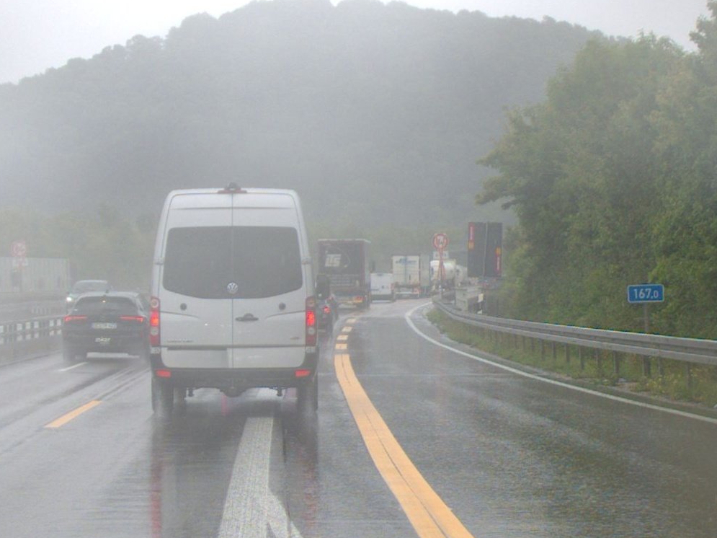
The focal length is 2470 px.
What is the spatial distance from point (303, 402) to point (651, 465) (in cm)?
1055

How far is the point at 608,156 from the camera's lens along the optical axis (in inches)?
2944

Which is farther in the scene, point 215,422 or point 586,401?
point 586,401

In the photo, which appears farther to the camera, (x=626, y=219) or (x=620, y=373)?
(x=626, y=219)

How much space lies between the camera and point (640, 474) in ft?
121

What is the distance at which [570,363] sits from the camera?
149 ft

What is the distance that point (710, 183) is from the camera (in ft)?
169

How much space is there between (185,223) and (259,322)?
4.58 ft

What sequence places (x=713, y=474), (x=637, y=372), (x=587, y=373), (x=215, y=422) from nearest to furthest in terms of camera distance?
1. (x=215, y=422)
2. (x=713, y=474)
3. (x=637, y=372)
4. (x=587, y=373)

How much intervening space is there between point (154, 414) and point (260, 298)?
176cm

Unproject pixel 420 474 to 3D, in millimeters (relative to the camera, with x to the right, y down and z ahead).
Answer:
(485, 1594, 19270)

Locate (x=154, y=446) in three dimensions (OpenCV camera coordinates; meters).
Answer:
(-2.30, 1.98, 27.73)

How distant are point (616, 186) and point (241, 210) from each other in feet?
153

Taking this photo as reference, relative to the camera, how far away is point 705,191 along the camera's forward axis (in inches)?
2060

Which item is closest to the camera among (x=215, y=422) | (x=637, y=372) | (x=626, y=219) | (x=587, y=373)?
(x=215, y=422)

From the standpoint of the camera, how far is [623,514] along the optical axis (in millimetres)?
37112

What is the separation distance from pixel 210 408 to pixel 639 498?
10657 mm

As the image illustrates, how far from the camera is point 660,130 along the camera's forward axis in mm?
60371

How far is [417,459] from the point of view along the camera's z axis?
2085cm

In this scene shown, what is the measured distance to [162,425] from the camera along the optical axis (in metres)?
27.7

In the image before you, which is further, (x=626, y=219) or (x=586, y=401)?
(x=626, y=219)

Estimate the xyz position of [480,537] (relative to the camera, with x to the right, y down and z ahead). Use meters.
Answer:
(0.73, 1.59, 14.72)

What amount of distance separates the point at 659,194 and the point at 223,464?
36431 millimetres
